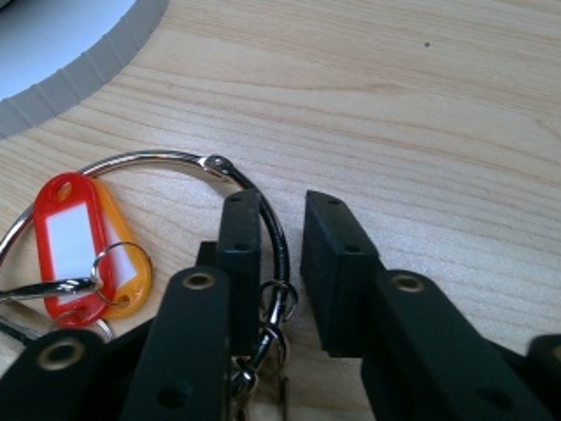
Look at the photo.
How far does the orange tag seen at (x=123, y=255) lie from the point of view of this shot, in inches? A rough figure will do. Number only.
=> 4
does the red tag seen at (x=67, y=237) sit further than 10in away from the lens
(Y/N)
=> N
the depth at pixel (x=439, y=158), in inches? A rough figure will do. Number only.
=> 5
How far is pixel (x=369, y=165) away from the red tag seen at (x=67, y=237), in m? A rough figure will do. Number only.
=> 0.10
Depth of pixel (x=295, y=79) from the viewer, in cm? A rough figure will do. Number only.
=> 14
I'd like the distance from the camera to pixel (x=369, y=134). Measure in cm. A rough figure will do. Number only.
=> 13
